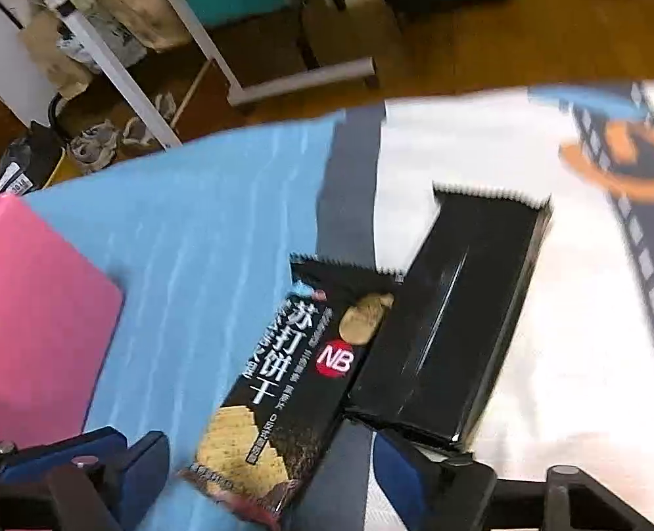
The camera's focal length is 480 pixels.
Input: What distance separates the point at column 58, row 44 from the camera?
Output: ~121.8 cm.
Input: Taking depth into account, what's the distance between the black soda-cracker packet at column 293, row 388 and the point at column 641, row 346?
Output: ~14.2 cm.
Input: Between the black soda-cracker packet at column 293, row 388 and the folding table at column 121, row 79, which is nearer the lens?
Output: The black soda-cracker packet.
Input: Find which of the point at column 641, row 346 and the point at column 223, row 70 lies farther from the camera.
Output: The point at column 223, row 70.
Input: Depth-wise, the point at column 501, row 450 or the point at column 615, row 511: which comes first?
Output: The point at column 615, row 511.
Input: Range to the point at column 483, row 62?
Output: ~99.7 cm.
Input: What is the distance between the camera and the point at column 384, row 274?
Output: ~21.8 cm.
